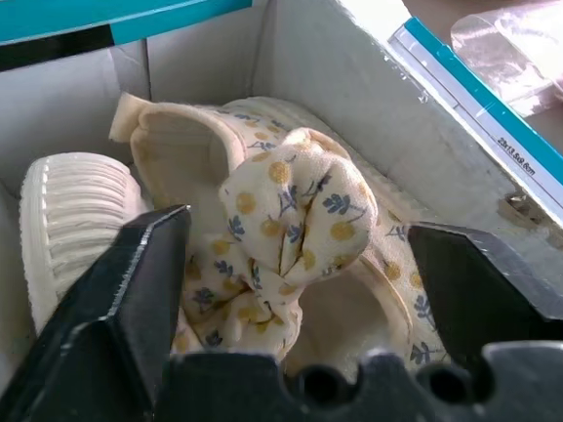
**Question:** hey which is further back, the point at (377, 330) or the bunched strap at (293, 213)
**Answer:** the point at (377, 330)

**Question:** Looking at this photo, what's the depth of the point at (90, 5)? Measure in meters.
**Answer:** approx. 0.12 meters

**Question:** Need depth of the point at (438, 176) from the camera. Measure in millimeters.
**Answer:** approx. 135 millimeters

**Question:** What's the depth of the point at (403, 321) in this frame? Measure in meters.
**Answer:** approx. 0.12 meters

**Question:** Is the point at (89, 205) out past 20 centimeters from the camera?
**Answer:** no

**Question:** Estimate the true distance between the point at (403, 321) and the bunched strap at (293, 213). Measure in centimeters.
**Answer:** approx. 5 centimeters

